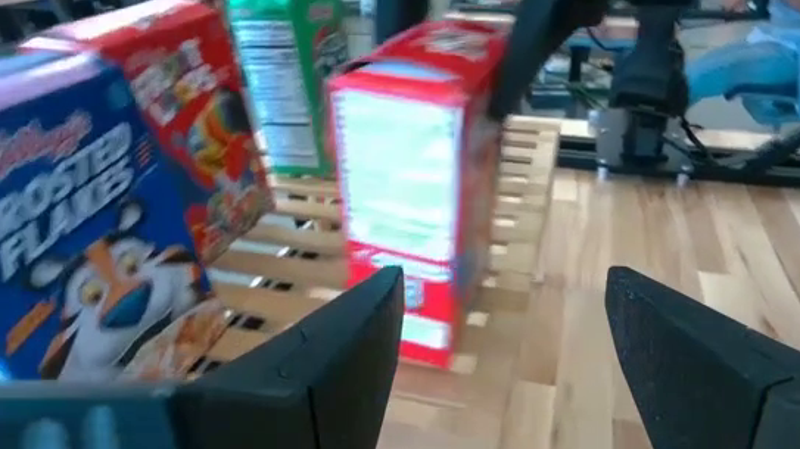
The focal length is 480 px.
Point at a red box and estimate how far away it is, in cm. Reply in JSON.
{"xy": [162, 36], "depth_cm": 21.2}
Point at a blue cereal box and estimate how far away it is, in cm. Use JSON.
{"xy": [109, 314], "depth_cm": 15.9}
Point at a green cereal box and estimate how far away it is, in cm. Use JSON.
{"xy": [286, 11], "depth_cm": 27.3}
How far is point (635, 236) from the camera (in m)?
0.56
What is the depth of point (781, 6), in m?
1.80
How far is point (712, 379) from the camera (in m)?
0.07
